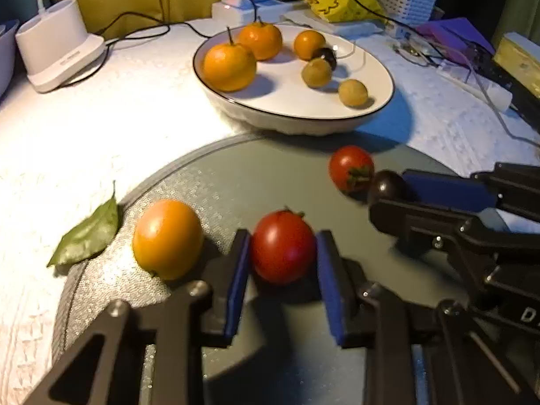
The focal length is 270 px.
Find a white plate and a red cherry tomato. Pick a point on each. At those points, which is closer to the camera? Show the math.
White plate: pixel (277, 102), depth: about 21.5 cm
Red cherry tomato: pixel (282, 239), depth: about 11.0 cm
Depths: 11.0 < 21.5
Answer: red cherry tomato
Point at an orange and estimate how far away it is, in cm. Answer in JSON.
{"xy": [167, 241], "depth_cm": 10.2}
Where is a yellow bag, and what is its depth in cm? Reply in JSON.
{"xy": [328, 1], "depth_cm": 31.9}
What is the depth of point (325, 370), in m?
0.098
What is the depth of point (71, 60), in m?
0.218
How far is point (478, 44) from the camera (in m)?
0.360
